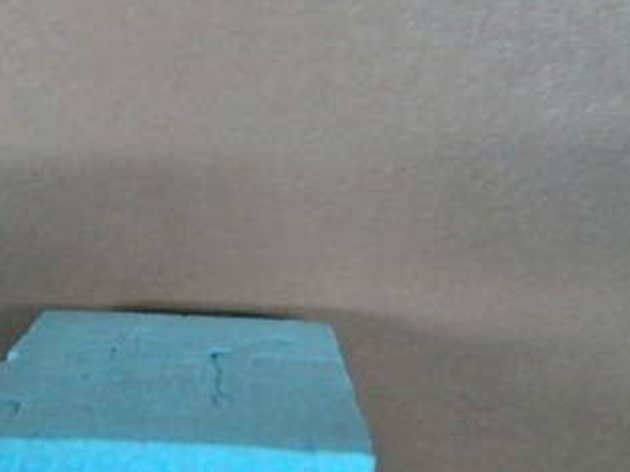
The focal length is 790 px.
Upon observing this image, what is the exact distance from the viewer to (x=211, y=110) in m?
0.17

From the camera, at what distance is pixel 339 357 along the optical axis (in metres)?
0.15

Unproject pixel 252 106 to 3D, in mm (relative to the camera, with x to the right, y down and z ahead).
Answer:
(-14, -29, 173)

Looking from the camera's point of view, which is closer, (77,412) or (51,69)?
(77,412)

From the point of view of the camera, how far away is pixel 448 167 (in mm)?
178

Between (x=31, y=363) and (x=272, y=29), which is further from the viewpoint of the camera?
(x=272, y=29)

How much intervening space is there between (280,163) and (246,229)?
17mm

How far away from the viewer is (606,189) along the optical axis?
18.1 centimetres

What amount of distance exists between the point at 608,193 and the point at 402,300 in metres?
0.05

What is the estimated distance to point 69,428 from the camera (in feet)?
0.34

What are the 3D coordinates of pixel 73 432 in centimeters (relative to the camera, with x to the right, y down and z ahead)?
(-3.2, 2.6, 10.2)

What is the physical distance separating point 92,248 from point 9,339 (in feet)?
0.10

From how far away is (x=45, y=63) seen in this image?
0.17 metres

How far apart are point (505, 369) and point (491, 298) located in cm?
1.7

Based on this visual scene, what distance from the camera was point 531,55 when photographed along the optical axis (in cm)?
17.5

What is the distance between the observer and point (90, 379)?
12.1 centimetres

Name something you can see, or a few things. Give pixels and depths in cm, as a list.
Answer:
- light blue block [152,446]: 10.1 cm
